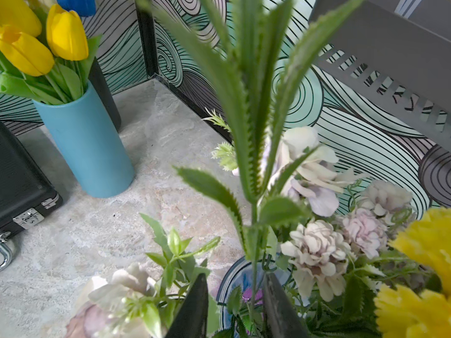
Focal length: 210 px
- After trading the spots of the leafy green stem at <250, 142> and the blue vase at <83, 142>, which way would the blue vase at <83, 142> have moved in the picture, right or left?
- right
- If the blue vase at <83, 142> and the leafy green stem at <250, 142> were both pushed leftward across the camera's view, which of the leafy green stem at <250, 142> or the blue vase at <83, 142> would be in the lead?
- the blue vase
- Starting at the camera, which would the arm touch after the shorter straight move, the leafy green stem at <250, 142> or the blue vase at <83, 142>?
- the leafy green stem
